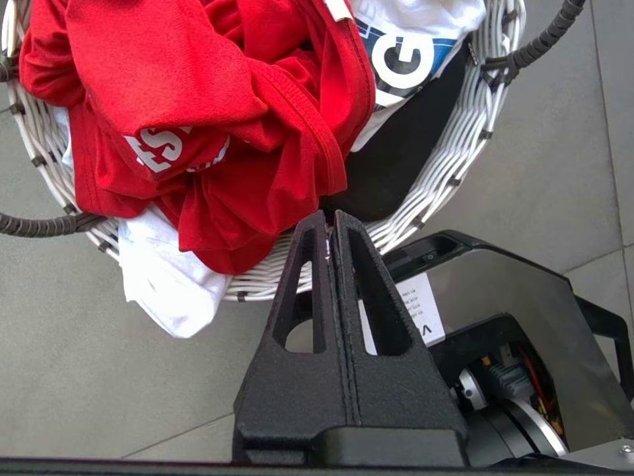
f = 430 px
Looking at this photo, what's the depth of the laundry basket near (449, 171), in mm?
Around 355 mm.
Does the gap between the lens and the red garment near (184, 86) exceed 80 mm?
yes
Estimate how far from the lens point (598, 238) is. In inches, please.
Close to 32.1 in.
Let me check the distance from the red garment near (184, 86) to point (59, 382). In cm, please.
About 68.8 cm, straight-line.
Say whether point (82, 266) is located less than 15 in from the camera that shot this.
no
